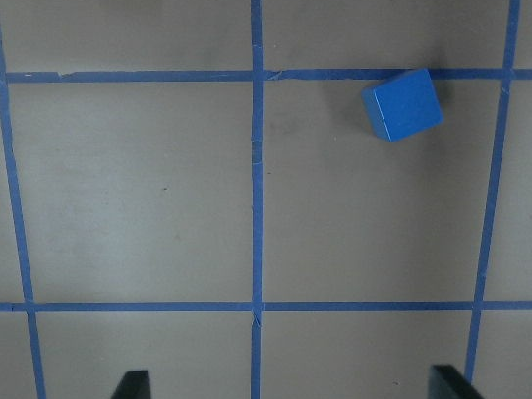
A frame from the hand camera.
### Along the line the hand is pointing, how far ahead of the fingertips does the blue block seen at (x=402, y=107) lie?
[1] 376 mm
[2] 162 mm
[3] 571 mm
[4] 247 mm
[4]

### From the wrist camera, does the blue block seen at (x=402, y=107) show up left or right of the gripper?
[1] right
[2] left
[1]

